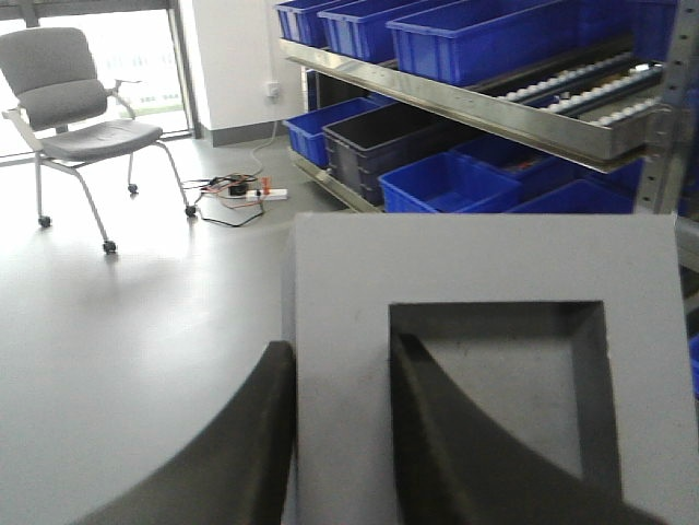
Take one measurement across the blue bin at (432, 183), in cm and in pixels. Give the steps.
Physical span ≈ 47.6 cm
Edges: (380, 183), (518, 183)
Span in the image = 518 - 380 = 138 px
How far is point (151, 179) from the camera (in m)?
3.08
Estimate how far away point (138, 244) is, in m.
2.43
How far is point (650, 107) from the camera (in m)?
1.18
